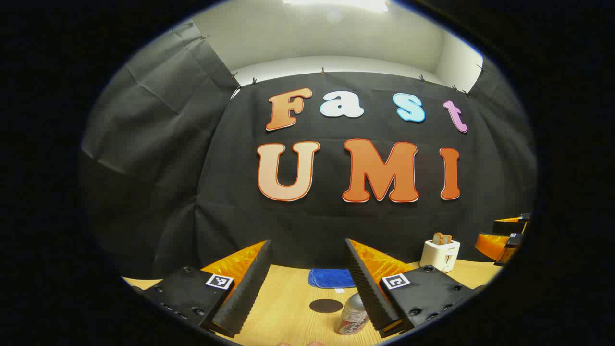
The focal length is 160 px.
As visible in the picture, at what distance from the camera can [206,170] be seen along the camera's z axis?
0.764 meters

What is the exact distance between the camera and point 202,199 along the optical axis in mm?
707

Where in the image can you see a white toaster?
(439, 254)

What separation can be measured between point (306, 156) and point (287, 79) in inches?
28.35

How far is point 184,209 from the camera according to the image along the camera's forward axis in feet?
1.992

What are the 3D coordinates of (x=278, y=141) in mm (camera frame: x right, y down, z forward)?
(-142, -198, 754)

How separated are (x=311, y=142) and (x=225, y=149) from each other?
49.9 cm

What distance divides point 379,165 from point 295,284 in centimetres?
64.2

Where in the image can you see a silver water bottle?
(353, 315)

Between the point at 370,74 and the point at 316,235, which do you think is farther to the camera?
the point at 370,74

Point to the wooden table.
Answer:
(283, 316)

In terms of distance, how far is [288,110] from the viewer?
31.29 inches

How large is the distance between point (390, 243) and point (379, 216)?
0.568 ft

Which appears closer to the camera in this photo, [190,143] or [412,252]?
[412,252]

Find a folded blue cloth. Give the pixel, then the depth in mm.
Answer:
(331, 278), 445 mm

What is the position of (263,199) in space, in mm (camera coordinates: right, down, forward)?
(-199, 126, 676)

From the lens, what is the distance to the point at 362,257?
0.334 feet

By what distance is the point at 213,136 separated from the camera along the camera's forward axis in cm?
83.6

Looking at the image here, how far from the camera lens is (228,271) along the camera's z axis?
77 mm

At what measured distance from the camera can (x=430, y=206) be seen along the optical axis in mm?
524

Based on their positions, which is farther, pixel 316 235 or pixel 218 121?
pixel 218 121

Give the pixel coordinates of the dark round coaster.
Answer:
(325, 305)
